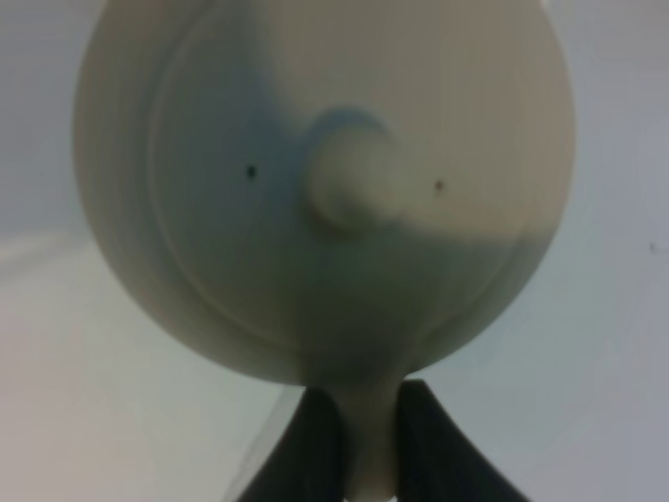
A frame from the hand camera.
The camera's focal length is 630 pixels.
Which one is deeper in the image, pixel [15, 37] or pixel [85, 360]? pixel [85, 360]
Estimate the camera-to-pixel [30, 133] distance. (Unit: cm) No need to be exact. 18
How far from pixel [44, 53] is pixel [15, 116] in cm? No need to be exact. 2
